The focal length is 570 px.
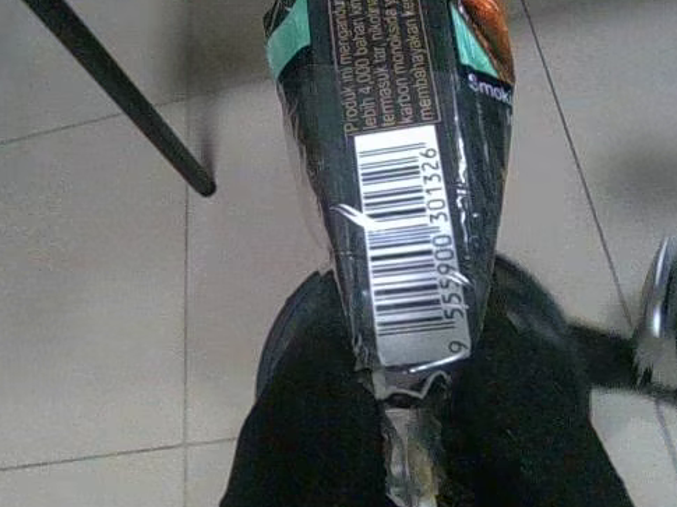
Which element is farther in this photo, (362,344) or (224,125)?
(224,125)

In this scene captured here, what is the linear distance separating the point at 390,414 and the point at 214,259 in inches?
28.88

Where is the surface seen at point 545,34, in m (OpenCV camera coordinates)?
(0.292, -0.309, 0.793)

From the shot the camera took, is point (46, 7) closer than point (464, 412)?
No

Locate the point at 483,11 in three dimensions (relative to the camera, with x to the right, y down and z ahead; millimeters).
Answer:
(19, -31, 72)

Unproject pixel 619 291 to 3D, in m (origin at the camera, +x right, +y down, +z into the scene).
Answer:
(0.318, 0.043, 0.637)

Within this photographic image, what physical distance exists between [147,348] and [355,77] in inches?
29.34

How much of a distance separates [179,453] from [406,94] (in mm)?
705

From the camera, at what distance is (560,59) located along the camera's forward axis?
0.771 metres

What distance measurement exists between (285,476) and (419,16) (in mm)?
57

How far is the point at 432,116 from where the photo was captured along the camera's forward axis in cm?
6.7

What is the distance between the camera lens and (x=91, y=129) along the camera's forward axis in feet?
2.991

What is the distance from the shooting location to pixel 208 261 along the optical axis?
2.564 feet

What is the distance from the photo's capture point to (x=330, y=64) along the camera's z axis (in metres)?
0.071

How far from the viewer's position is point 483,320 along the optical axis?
66mm

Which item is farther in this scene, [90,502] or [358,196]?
[90,502]

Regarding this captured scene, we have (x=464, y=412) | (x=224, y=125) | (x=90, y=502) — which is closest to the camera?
(x=464, y=412)

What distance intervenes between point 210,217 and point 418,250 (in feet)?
2.516

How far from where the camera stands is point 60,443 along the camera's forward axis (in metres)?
0.732

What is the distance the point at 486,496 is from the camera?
6.1 centimetres

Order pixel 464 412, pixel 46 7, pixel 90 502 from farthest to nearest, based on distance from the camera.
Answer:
pixel 90 502, pixel 46 7, pixel 464 412

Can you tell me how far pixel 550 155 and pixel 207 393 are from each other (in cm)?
52.9

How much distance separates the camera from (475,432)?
0.203 feet
